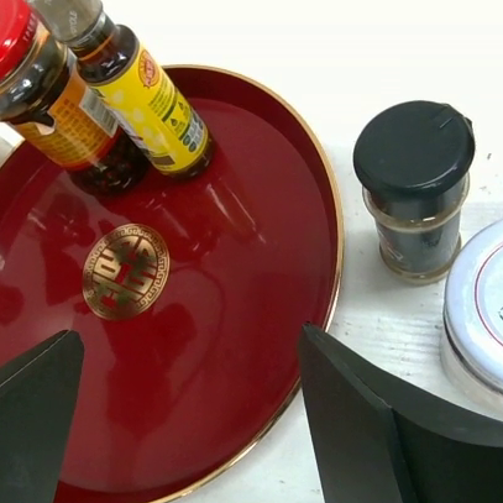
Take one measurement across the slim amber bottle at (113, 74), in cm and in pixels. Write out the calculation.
Physical size ≈ 3.3 cm
Endpoints: (95, 90), (143, 50)
Size in pixels = √((143 − 95)² + (90 − 50)²) = 62 px
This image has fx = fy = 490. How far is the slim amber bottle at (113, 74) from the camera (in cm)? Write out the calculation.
Distance = focal length × physical size / size in pixels = 490 × 3.3 / 62 = 26.1 cm
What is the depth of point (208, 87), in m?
0.345
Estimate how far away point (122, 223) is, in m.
0.348
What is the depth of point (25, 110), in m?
0.269
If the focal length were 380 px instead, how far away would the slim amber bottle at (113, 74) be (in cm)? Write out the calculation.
Distance = focal length × physical size / size in pixels = 380 × 3.3 / 62 = 20.2 cm
